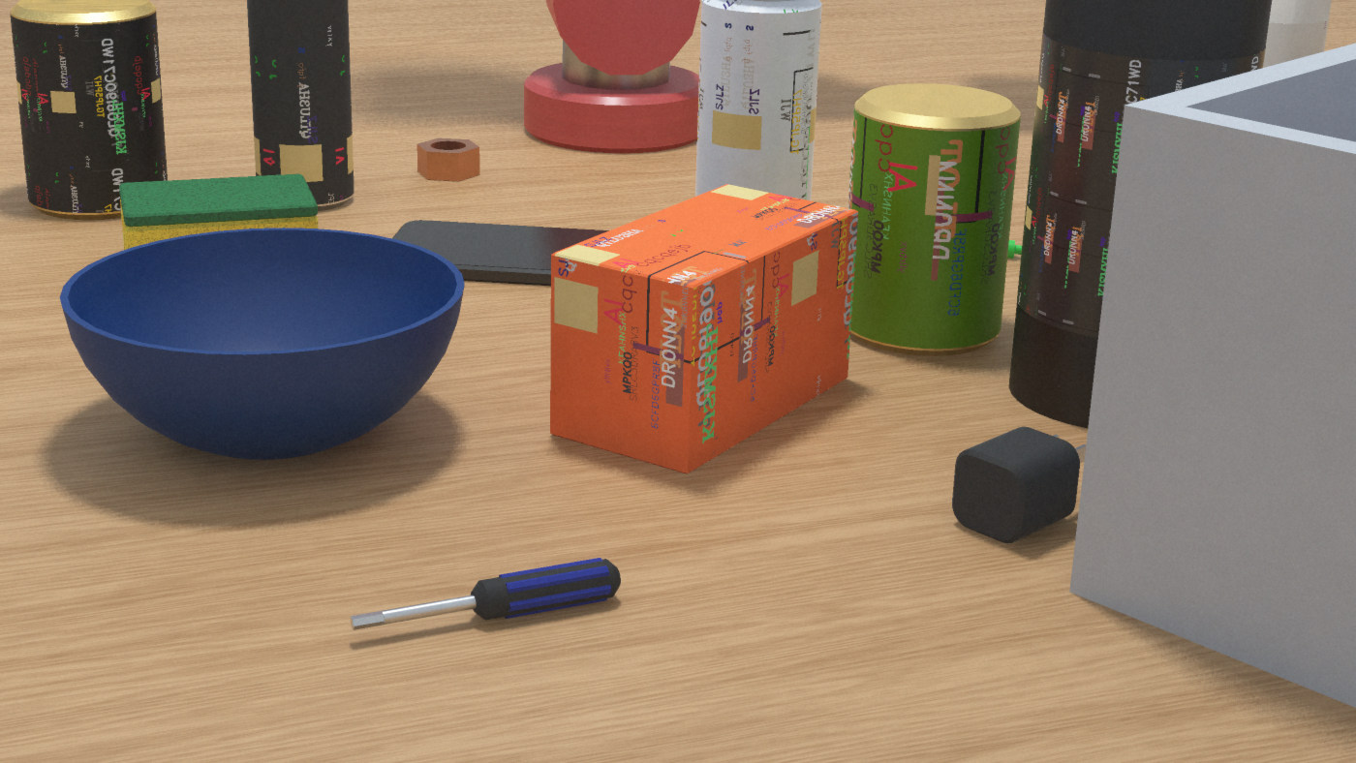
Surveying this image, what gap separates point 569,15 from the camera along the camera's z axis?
1.174 meters

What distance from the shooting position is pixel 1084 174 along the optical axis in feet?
2.552

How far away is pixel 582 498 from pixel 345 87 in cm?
40.9

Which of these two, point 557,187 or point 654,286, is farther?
point 557,187

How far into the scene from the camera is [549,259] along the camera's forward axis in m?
0.974

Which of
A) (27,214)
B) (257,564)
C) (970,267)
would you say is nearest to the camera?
(257,564)

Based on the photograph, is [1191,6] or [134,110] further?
[134,110]

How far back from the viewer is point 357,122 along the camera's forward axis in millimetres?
1257

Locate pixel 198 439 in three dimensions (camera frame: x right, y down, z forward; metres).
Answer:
(-0.179, 0.021, 0.730)

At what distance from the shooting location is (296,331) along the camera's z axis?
833 millimetres

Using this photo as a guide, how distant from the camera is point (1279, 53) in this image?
1.052m

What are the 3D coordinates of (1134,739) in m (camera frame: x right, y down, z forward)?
(0.136, 0.107, 0.584)

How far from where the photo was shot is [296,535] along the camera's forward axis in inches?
27.37

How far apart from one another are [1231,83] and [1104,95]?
121 millimetres

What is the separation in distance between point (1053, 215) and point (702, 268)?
0.153 meters

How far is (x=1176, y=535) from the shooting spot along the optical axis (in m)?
0.636

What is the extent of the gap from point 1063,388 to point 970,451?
0.392 ft
